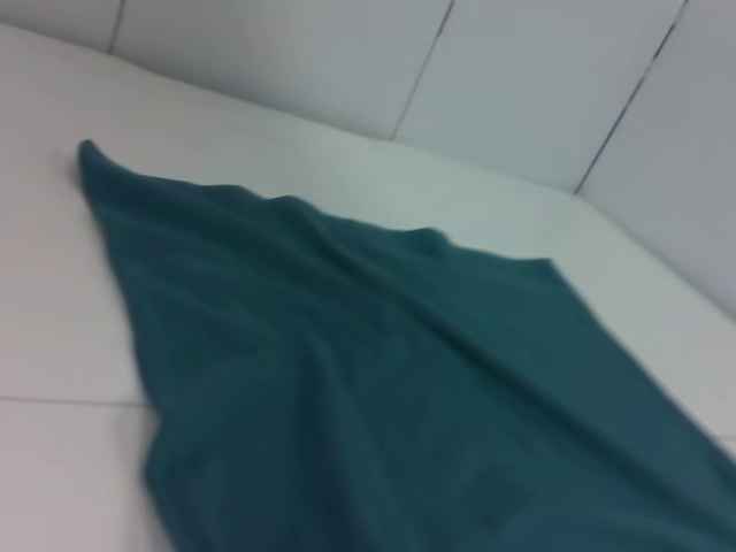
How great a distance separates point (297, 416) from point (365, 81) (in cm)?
63.7

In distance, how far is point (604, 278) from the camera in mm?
864

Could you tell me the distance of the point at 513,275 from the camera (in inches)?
28.34

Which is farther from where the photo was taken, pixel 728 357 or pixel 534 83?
pixel 534 83

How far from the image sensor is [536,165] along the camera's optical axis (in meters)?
1.117

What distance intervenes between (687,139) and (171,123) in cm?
74.6

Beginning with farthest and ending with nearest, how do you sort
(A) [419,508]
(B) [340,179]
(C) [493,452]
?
(B) [340,179] → (C) [493,452] → (A) [419,508]

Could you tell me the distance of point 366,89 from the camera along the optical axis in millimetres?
937

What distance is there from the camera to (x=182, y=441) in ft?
1.128

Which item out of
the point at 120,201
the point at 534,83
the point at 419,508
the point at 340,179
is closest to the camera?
the point at 419,508

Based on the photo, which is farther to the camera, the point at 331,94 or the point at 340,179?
the point at 331,94

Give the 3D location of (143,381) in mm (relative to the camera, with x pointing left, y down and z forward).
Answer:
(116, 53, 375)

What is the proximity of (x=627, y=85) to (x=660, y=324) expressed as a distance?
458 mm

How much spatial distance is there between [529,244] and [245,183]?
0.376 metres

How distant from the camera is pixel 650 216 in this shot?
1077 millimetres

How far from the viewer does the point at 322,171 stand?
30.27 inches

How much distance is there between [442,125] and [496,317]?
46.8 cm

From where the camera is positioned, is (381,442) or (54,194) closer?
(381,442)

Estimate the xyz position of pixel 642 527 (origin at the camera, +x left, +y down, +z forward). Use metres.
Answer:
(-0.172, 0.151, 0.433)

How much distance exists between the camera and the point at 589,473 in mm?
475

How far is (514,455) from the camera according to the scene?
17.89 inches

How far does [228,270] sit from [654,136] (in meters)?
0.826

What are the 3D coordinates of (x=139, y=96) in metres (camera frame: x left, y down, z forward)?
(0.228, -0.192, 0.730)
